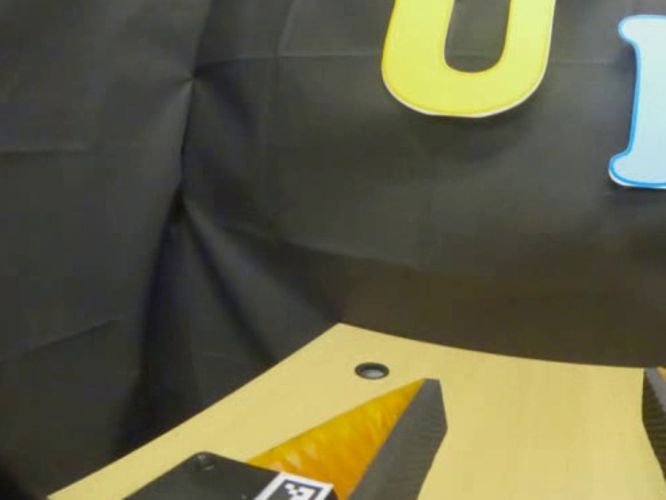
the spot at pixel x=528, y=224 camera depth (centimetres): 68
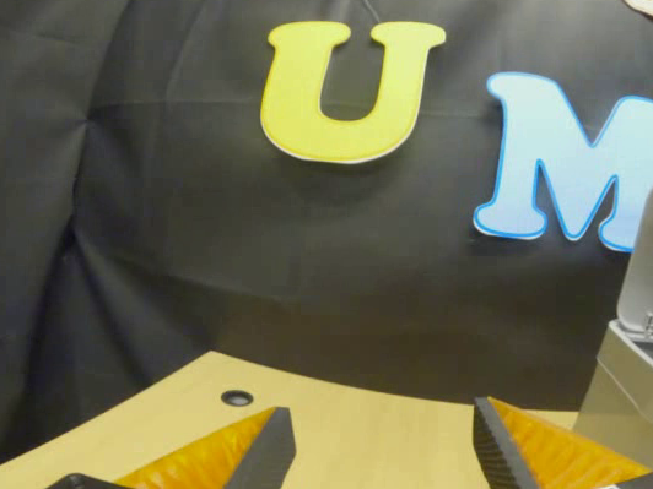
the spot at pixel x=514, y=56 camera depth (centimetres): 62
